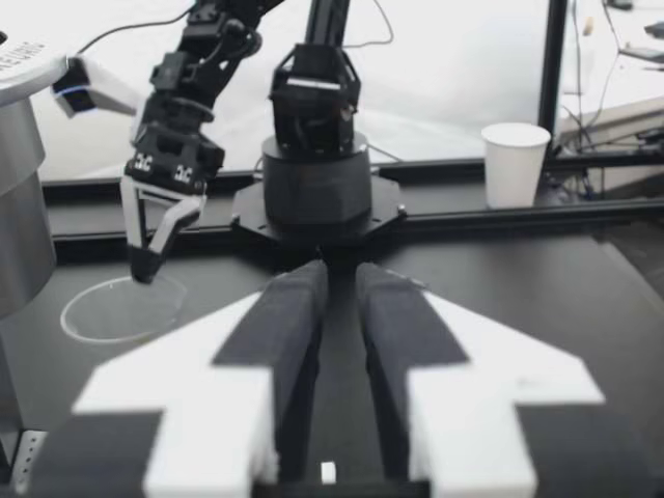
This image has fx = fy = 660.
proximity winner point x=31, y=265 vs point x=331, y=421 = Point x=31, y=265
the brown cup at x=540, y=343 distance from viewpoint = Not visible
pixel of the cup = x=515, y=171
